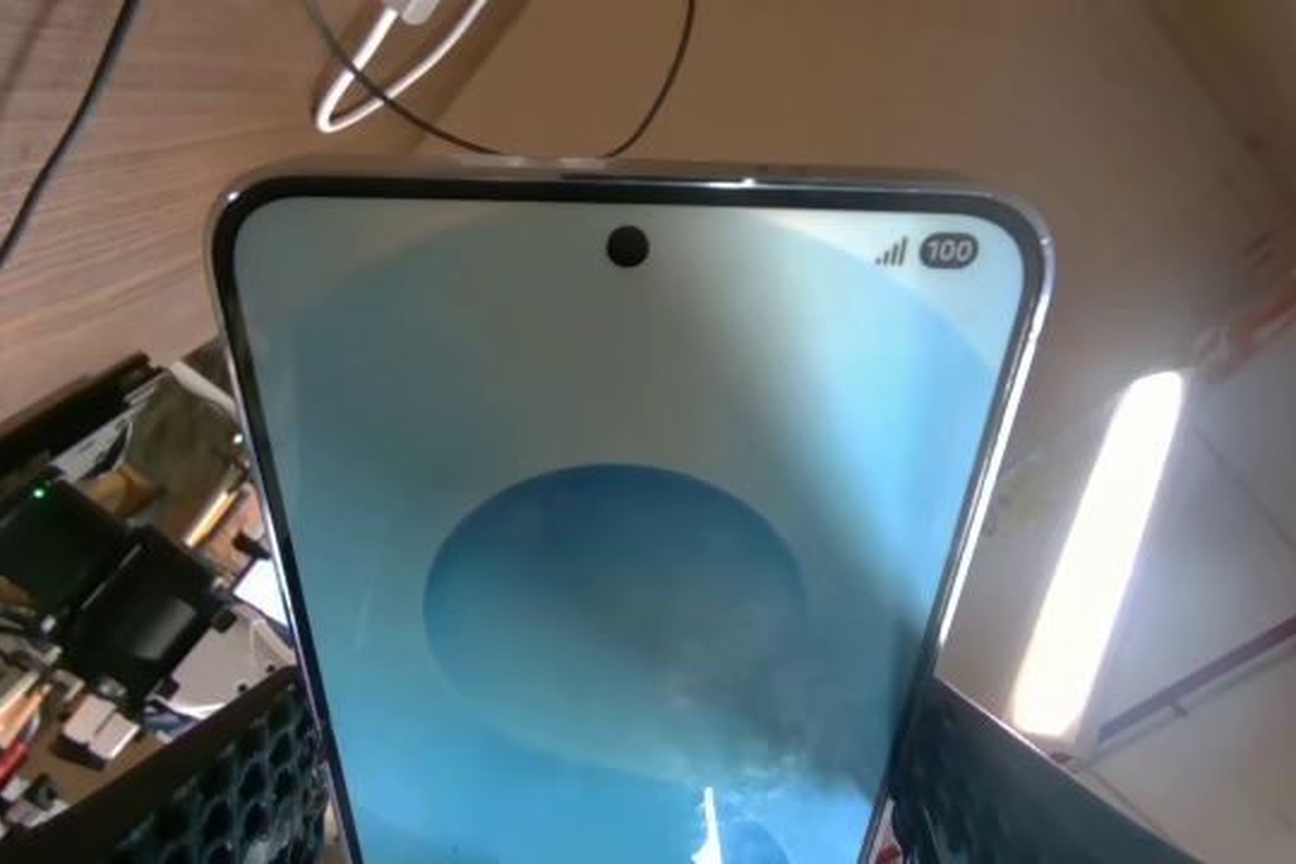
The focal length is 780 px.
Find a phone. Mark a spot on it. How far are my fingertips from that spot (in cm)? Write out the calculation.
Where the fingertips would meet: at (607, 710), depth ≈ 9.5 cm
Phone: at (627, 394), depth ≈ 7.1 cm
Ahead = object depth - fingertip depth = 7.1 - 9.5 = -2.4 cm
Right of the fingertips ≈ 0.2 cm
Down from the fingertips ≈ -3.7 cm
Total distance = sqrt(ahead^2 + right^2 + down^2) = sqrt((-2.4)^2 + 0.2^2 + (-3.7)^2) = 4.4 cm
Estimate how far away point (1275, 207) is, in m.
0.773
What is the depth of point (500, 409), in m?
0.072
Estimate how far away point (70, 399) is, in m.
0.495
